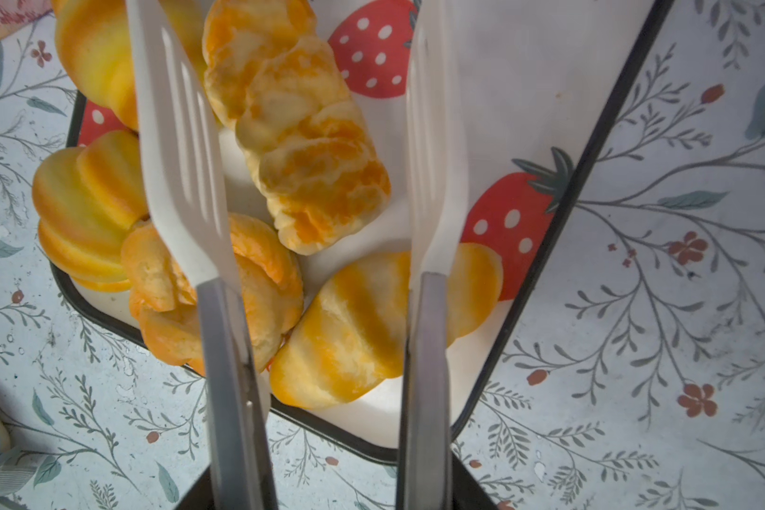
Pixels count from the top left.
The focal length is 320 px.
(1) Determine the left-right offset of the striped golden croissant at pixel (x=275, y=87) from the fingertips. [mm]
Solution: 23 millimeters left
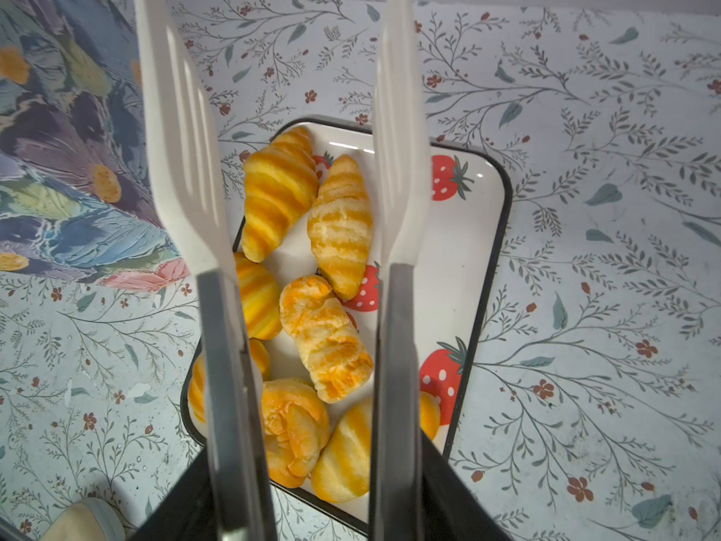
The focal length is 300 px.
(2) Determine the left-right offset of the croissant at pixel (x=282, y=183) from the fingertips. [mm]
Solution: 34 millimeters left
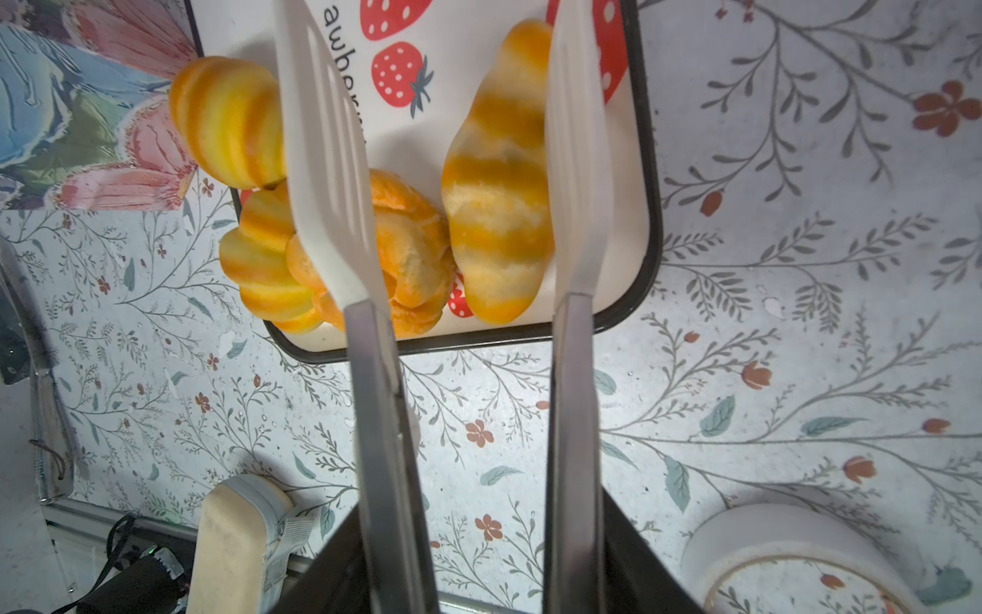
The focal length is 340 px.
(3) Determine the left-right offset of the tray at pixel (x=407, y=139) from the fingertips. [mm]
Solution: 45 millimeters left
